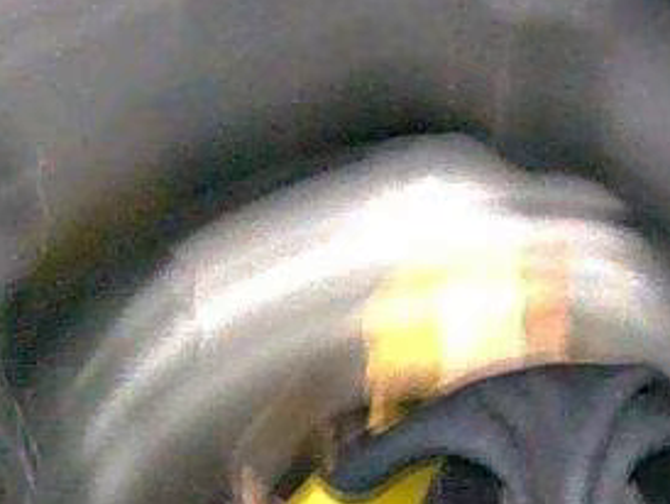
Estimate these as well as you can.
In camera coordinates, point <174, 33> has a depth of 37.3cm.
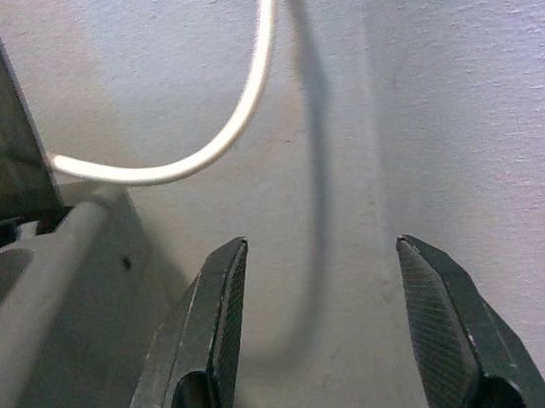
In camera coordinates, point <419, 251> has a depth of 9.7cm.
